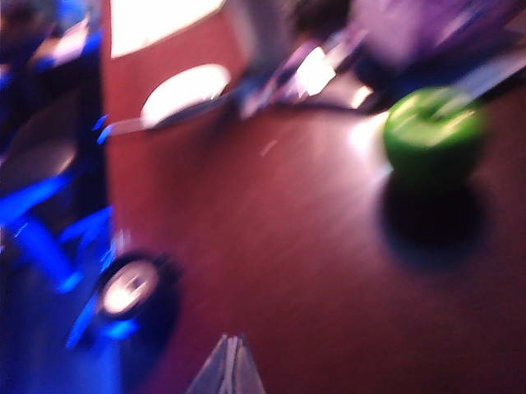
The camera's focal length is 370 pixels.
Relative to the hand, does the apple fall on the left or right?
right
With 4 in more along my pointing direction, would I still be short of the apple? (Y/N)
Y
